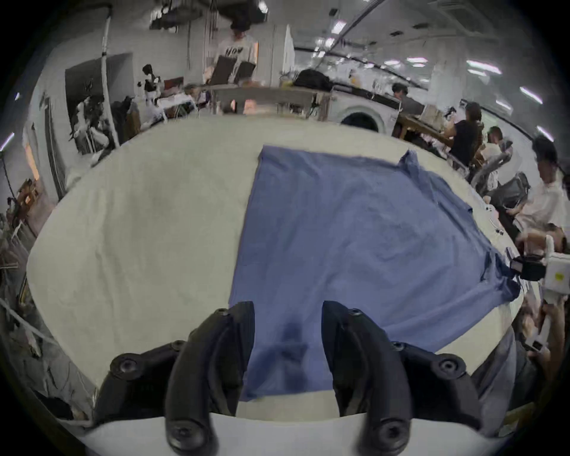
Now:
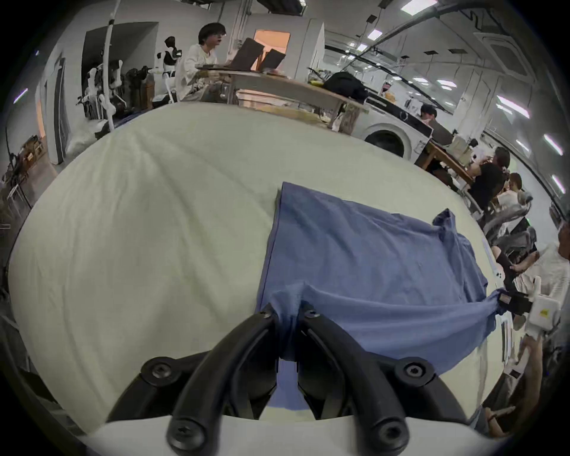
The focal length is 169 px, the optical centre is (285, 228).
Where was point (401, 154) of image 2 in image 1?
[375, 130]
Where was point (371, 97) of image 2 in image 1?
[337, 84]
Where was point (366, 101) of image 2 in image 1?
[333, 89]
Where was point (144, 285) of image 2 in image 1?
[174, 206]
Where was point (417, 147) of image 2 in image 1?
[390, 122]
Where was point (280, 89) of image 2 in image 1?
[256, 95]
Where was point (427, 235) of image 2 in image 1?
[392, 170]
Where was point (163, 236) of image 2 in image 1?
[186, 182]
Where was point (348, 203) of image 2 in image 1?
[315, 153]
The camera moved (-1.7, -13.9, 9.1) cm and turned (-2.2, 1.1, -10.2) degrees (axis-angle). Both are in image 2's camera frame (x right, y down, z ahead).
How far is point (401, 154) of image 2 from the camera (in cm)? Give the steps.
Match in image 1: (375, 130)
Lens distortion: too large to triangulate
Depth ≈ 101.9 cm
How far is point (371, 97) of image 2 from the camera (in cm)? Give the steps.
Match in image 1: (337, 84)
Lens distortion: too large to triangulate
Depth ≈ 77.8 cm
